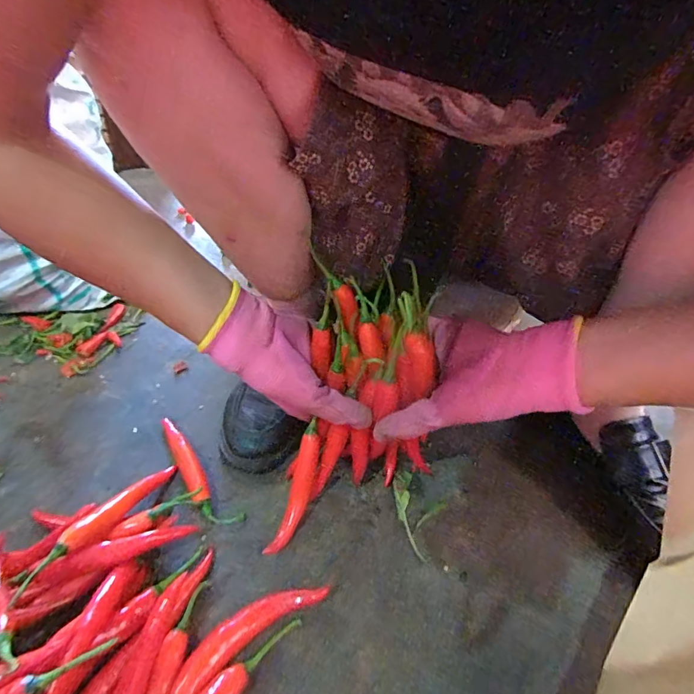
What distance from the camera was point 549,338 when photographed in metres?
0.304

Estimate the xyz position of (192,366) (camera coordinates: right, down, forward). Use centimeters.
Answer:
(-19.1, 2.3, 55.3)

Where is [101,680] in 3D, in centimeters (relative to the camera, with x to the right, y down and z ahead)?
(-16.1, 21.9, 29.7)

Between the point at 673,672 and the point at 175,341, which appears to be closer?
the point at 673,672

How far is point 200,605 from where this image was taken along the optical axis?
342mm

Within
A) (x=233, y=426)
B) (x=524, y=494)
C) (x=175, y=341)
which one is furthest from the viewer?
(x=175, y=341)

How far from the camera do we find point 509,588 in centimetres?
36.9

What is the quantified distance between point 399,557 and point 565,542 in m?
0.142

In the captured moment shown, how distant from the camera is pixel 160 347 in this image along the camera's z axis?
0.584 m

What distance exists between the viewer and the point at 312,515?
0.405m

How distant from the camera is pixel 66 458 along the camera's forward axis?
1.463 feet

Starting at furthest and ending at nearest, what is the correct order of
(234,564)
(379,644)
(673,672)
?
(234,564) > (379,644) > (673,672)

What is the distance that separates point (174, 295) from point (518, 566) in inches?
13.89

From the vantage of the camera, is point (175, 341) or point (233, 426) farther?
point (175, 341)

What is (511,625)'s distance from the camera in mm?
350

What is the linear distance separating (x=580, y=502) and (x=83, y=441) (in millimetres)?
483

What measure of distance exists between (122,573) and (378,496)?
0.708 feet

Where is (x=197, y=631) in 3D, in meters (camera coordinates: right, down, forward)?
(-0.108, 0.206, 0.328)

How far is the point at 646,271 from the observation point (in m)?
0.308

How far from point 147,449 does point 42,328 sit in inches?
11.06

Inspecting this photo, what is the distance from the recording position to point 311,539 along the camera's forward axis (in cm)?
39.0

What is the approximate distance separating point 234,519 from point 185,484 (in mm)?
66
